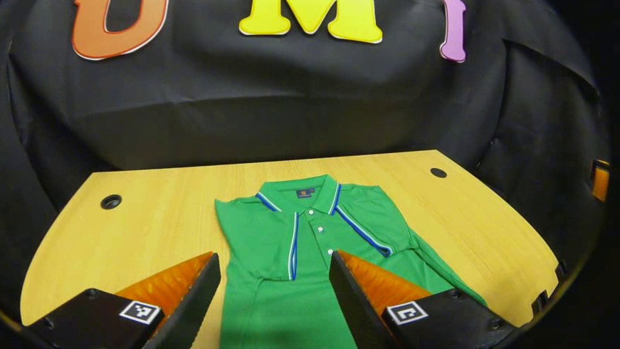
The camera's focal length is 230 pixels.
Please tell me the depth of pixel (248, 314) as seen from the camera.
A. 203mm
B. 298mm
A.
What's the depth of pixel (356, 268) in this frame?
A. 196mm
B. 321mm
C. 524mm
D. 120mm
D.
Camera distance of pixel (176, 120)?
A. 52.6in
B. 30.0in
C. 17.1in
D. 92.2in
C.
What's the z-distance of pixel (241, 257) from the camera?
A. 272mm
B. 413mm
A.
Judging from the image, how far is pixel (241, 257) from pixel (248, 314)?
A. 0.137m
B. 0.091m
B.
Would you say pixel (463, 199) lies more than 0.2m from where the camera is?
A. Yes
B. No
A.
